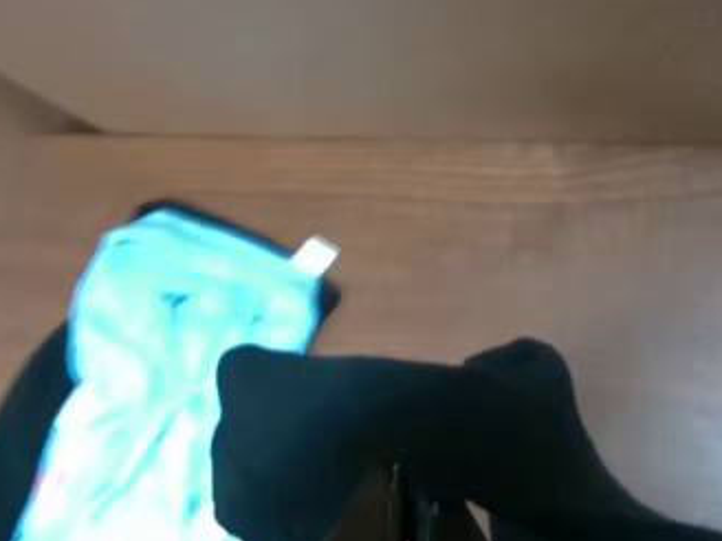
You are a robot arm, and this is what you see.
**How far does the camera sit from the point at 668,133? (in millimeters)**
434 millimeters

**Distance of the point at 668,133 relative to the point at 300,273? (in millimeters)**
267 millimeters

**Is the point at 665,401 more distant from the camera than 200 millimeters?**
yep

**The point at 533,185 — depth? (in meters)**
0.486 meters

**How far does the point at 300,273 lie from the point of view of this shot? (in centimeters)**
52.2 centimeters

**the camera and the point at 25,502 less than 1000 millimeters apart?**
yep

